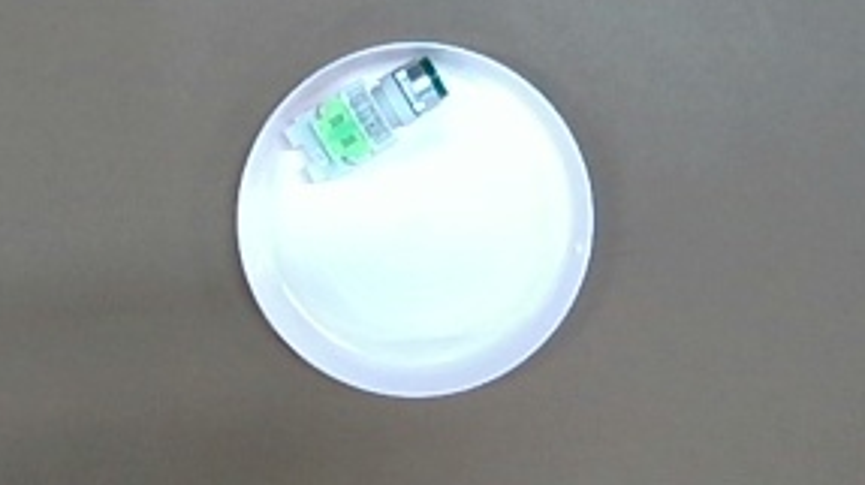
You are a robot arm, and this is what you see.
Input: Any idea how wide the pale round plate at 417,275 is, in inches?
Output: 7.2 in.
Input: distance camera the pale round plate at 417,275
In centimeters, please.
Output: 61.9 cm.
